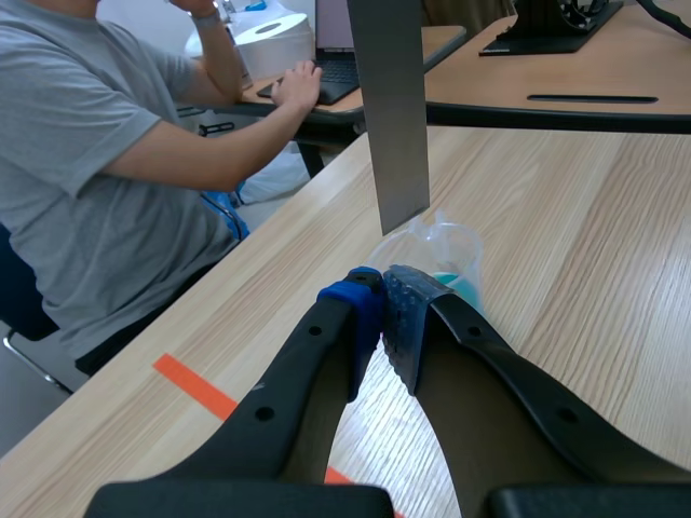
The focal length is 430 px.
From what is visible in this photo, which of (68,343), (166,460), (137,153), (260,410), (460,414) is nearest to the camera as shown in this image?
(260,410)

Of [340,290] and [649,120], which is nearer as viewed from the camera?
[340,290]

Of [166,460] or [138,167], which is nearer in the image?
[166,460]

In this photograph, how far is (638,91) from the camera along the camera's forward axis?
60.0 cm

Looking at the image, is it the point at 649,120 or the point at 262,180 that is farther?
the point at 262,180

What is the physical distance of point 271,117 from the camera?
0.791 meters

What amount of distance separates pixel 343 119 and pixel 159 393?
25.45 inches

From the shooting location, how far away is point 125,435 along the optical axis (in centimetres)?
40.3

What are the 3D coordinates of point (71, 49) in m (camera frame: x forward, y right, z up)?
(0.625, -0.413, 0.325)

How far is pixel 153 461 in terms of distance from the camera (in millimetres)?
372

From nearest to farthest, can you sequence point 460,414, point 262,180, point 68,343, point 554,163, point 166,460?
1. point 460,414
2. point 166,460
3. point 554,163
4. point 68,343
5. point 262,180

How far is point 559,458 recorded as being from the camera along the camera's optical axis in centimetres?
6.0

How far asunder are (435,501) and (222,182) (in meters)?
0.598

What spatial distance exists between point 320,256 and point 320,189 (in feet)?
0.534

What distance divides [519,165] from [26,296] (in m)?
0.856

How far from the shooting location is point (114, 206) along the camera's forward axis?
0.689m

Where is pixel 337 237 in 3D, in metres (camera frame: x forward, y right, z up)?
(0.542, -0.015, 0.037)

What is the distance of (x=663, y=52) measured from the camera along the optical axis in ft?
2.177

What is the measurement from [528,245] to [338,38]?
903 millimetres

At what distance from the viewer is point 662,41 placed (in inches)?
27.27

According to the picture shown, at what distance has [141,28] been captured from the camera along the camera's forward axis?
2.000 metres

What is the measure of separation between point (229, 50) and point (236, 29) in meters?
0.397

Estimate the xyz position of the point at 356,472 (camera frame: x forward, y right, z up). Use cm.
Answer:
(31.6, 0.6, -15.4)
